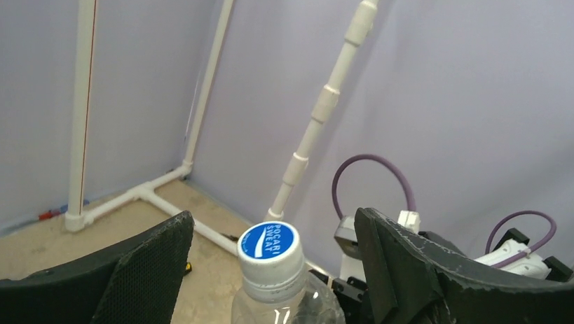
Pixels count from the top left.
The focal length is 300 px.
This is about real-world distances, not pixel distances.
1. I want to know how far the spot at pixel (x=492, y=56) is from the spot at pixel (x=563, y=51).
Straight line: 10.9 cm.
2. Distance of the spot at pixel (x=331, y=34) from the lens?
Estimated at 69.7 cm.
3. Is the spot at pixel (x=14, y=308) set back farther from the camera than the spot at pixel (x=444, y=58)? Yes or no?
No
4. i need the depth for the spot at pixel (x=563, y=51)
Roughly 52.7 cm.
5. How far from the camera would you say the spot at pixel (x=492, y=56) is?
Looks like 57.3 cm.
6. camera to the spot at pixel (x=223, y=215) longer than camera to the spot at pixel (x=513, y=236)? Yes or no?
Yes
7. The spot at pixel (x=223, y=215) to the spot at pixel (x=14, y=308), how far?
Roughly 86.2 cm.
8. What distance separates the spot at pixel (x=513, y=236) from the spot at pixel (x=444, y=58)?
It comes to 36.3 cm.
